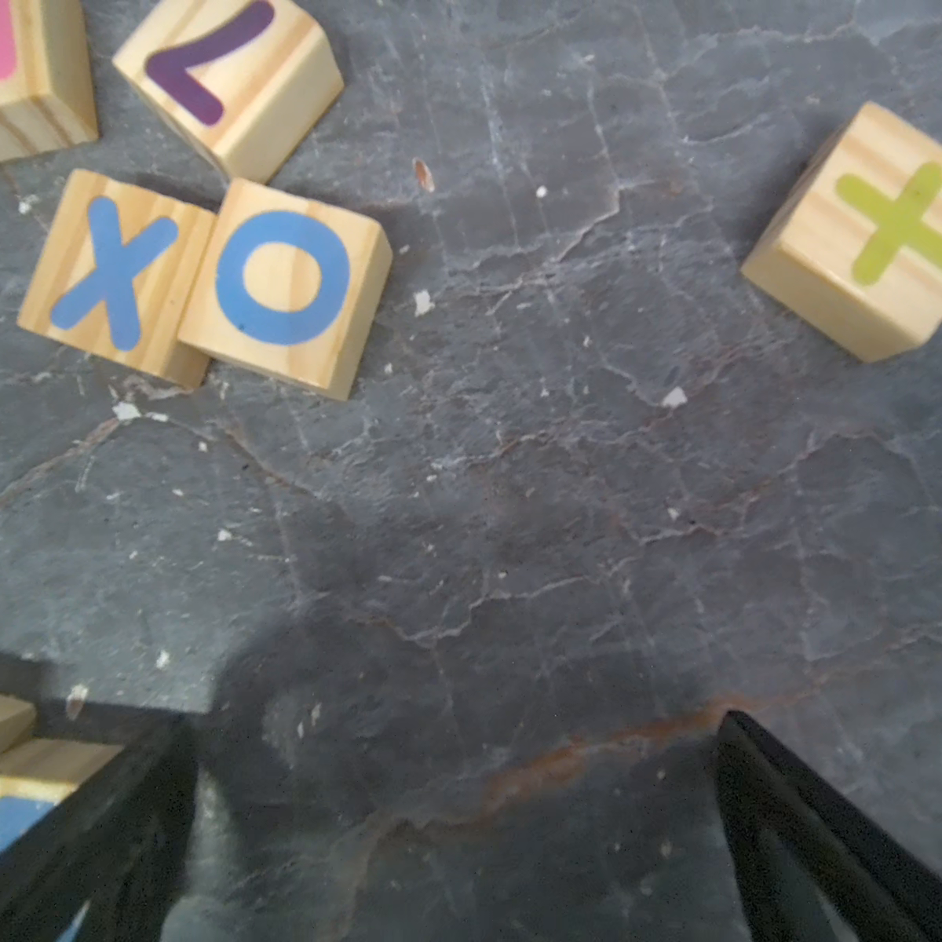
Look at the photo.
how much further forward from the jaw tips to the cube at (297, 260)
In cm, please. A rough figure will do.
Approximately 4 cm.
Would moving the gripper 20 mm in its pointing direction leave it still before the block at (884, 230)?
Yes.
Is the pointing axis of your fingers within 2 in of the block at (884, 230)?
No.
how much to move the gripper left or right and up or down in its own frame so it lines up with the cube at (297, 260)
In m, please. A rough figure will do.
Aligning the claw with the cube at (297, 260) in the tool frame takes 0.03 m to the left and 0.07 m up.
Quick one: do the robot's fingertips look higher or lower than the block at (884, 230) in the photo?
The robot's fingertips are lower in the photo.
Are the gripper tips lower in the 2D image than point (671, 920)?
No.
